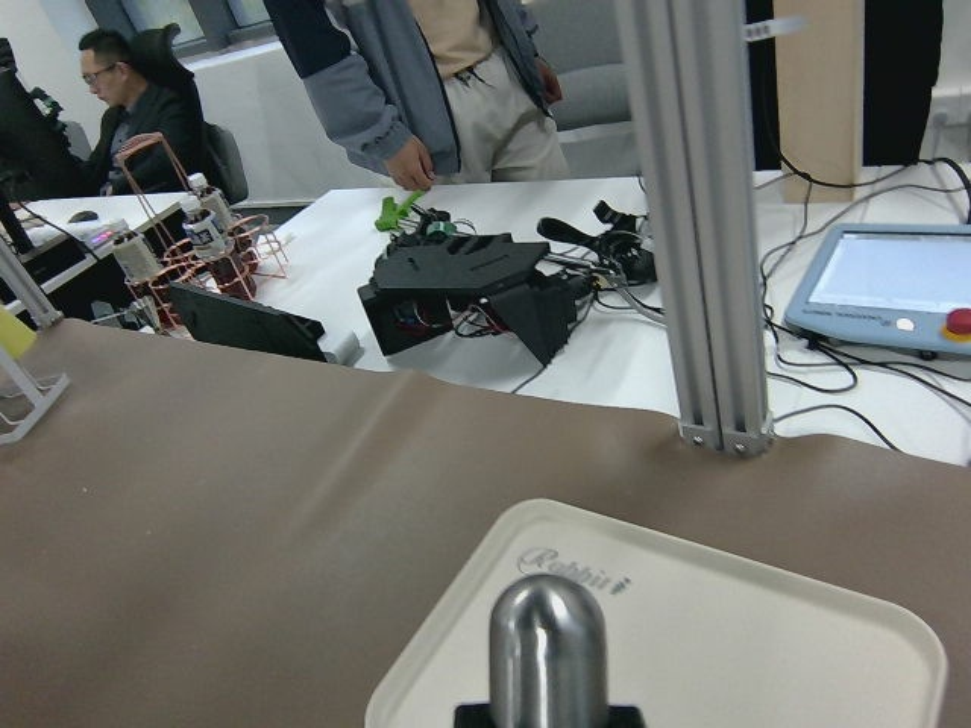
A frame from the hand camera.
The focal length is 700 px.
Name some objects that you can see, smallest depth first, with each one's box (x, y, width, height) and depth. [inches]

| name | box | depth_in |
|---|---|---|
| aluminum profile post | [616, 0, 155, 455] | 15.2 |
| white plastic tray | [366, 500, 581, 228] | 17.7 |
| black electronic device | [358, 211, 234, 153] | 35.9 |
| black computer monitor | [168, 282, 158, 79] | 41.6 |
| clear plastic bottle | [112, 229, 50, 55] | 48.6 |
| green plastic part | [375, 191, 48, 41] | 56.2 |
| black computer monitor | [0, 67, 94, 132] | 67.8 |

